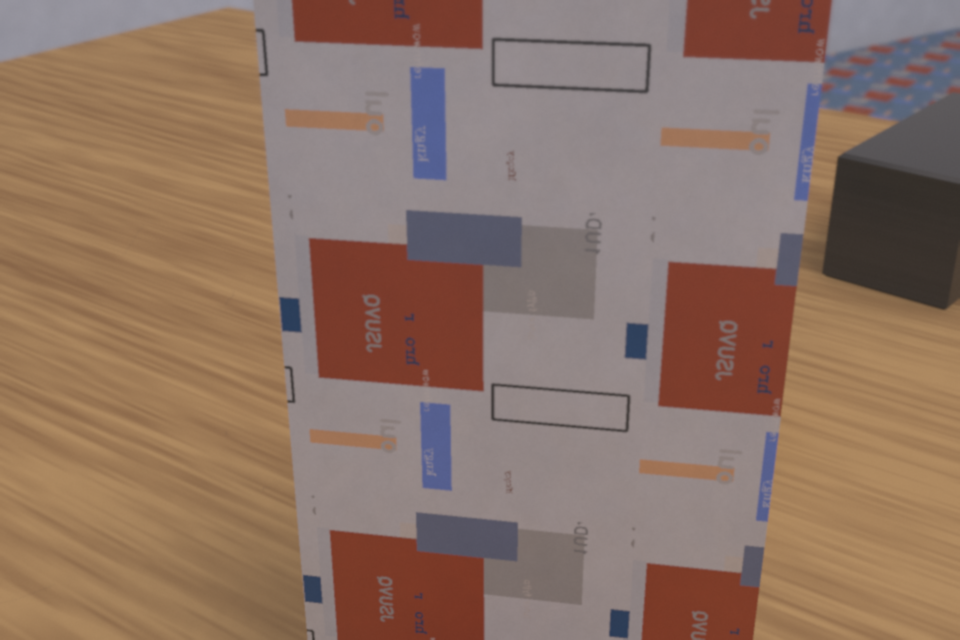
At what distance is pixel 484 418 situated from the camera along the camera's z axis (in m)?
0.209

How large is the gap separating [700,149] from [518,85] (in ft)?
0.095

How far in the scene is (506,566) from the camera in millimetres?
223

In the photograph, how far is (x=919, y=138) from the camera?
0.475 m

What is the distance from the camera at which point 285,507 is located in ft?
1.125

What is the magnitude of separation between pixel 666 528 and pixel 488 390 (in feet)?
0.132

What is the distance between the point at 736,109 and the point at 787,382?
0.243m

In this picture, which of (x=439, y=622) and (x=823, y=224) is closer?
(x=439, y=622)

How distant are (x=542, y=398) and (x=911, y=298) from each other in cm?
29.8

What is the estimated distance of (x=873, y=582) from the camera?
312 millimetres

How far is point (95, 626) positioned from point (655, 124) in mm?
198

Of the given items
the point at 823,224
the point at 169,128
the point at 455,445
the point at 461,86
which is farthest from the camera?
the point at 169,128

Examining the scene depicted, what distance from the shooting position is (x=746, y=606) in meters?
0.217

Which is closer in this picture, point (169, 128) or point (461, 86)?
point (461, 86)

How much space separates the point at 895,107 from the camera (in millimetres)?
3263

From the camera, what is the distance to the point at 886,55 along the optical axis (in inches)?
148.22

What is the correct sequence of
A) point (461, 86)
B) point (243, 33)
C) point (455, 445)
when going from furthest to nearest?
point (243, 33) → point (455, 445) → point (461, 86)

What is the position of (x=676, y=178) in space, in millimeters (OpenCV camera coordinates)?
(30, -22, 185)

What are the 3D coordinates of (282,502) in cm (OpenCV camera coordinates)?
(-5.6, 5.2, 34.5)

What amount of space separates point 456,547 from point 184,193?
386 mm

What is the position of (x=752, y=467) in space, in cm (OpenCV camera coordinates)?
(4.6, 2.5, 20.4)

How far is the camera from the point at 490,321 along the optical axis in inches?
7.91

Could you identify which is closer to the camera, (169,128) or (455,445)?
(455,445)
